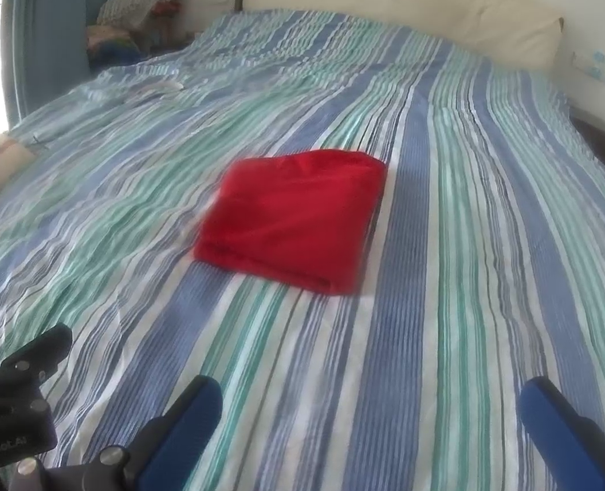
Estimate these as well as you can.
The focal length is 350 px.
1. Where along the depth axis is the spot at pixel (357, 438), counting from the camera? (Unit: cm) Use a full sentence.
From the lens, the spot at pixel (357, 438) is about 23.5 cm away.
2. Roughly how far is the spot at pixel (357, 438) from the spot at pixel (247, 56) in the actual scene? (Unit: cm) Use a full sentence.
The vector from the spot at pixel (357, 438) to the spot at pixel (247, 56) has a length of 141.5 cm.
3. What is the distance between the camera and the spot at pixel (214, 79)? (Unit: cm) Use a full sentence.
Seen from the camera, the spot at pixel (214, 79) lies at a depth of 99.2 cm.
4. What's the spatial distance between the spot at pixel (391, 179) and the spot at pixel (333, 404)? (Unit: cm) Use a full sentence.
The real-world distance between the spot at pixel (391, 179) and the spot at pixel (333, 404) is approximately 36.3 cm.
